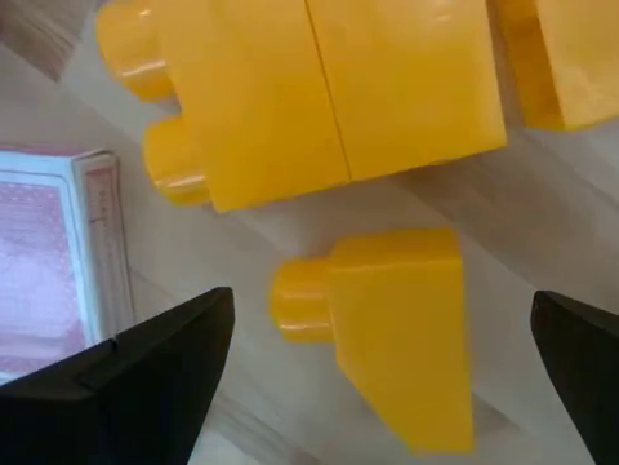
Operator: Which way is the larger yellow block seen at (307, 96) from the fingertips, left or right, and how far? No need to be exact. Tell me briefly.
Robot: Probably 2 cm left.
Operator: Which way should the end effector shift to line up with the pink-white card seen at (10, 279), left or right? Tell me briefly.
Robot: Left, no doubt.
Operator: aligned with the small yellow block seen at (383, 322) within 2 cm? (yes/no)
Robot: yes
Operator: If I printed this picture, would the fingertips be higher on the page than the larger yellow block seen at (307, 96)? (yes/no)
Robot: No.
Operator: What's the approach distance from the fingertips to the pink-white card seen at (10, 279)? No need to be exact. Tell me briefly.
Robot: Around 3 cm forward.
